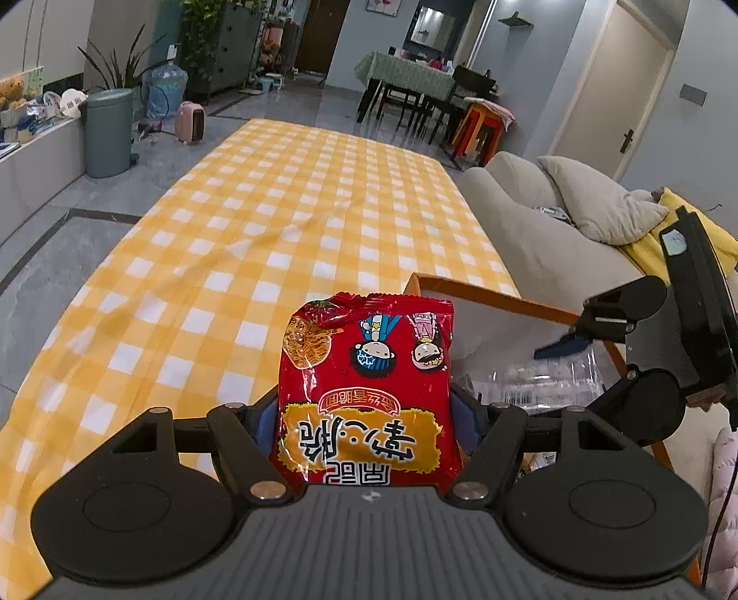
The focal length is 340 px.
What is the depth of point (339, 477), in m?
0.11
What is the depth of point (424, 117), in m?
3.26
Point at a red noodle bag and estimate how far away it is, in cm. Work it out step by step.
Location: (365, 407)
Edges: (279, 390), (448, 393)
Apparent size = √((448 - 279)² + (393 - 390)²) = 169 px
True size ≈ 6.5 cm
Depth = focal length · true size / apparent size = 340 · 6.5 / 169 = 13.1 cm
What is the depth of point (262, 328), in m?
0.32
